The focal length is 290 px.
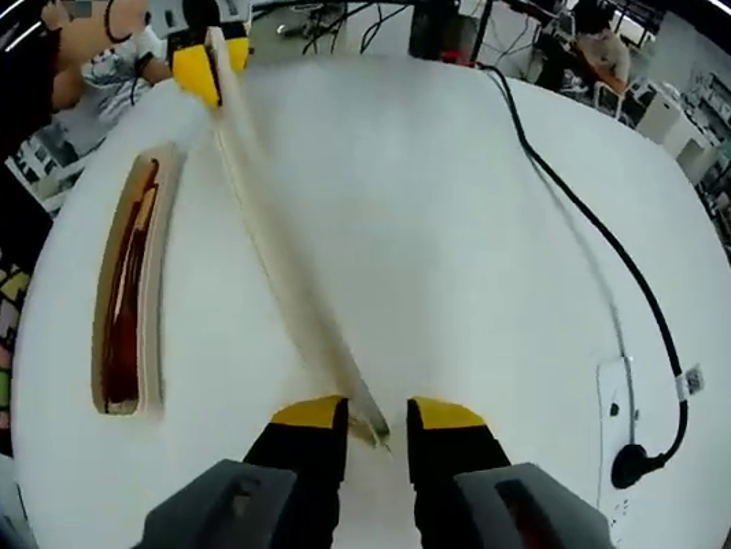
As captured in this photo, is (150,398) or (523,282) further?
(523,282)

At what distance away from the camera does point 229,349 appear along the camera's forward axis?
0.502 feet

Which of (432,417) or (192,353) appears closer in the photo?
(432,417)

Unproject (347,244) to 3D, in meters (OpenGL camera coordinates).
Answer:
(-0.012, 0.019, -0.188)

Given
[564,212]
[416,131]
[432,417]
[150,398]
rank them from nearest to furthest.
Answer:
[432,417] → [150,398] → [564,212] → [416,131]

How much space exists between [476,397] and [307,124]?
0.27 m

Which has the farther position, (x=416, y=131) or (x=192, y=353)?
(x=416, y=131)

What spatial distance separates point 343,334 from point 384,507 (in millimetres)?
103

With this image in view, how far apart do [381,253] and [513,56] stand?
176.4cm

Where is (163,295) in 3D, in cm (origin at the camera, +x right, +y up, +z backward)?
(-14.0, -1.5, -16.5)

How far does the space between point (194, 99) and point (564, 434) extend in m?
0.52

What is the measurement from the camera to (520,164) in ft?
0.78

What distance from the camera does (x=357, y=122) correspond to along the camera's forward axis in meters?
0.25

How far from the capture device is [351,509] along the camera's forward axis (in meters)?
0.12

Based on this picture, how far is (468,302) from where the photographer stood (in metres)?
0.17

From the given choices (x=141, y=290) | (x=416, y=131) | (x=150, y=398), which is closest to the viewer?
(x=150, y=398)

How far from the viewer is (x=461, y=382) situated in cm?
15.0

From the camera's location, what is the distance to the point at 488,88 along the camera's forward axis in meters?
0.32

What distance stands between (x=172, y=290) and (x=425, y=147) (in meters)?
0.24

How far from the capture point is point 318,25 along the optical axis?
2185 millimetres

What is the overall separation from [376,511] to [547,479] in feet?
0.36

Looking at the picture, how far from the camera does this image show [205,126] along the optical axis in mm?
252

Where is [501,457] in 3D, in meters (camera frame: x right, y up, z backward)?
(0.040, -0.055, -0.066)
